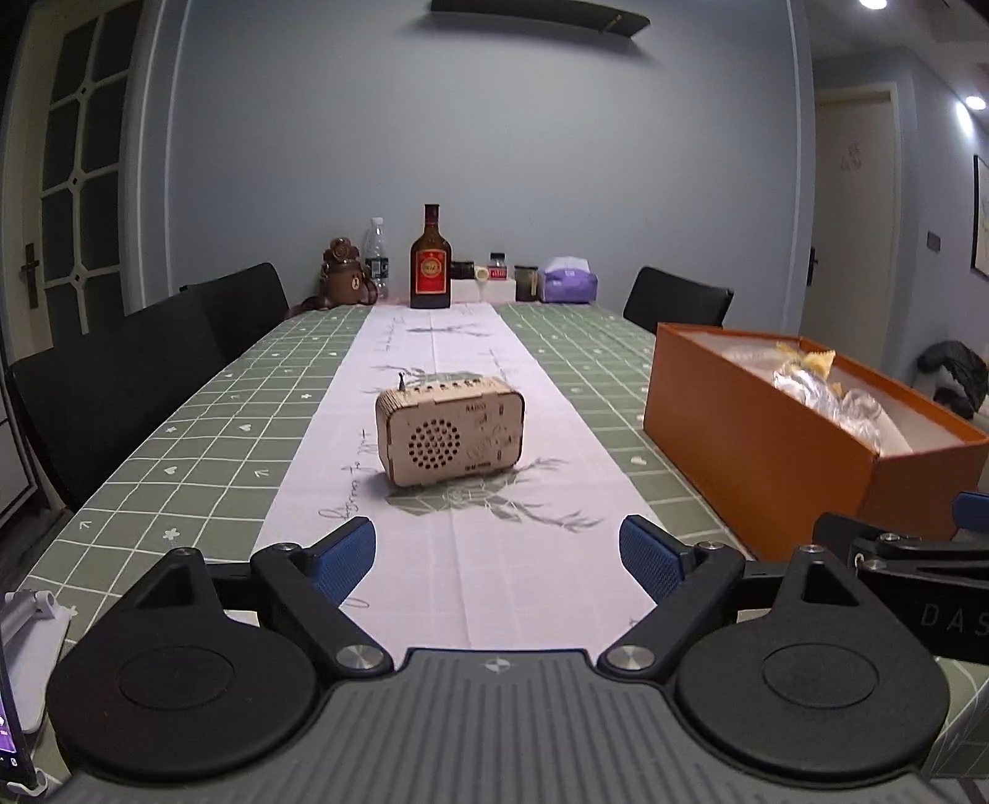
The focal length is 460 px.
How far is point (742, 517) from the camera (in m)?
0.307
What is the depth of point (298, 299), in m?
1.169
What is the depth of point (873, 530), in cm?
10.9
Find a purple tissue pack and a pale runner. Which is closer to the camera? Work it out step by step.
Purple tissue pack: pixel (568, 284), depth ≈ 118.7 cm
Pale runner: pixel (432, 556), depth ≈ 29.0 cm
Depths: 29.0 < 118.7
Closer to the camera: pale runner
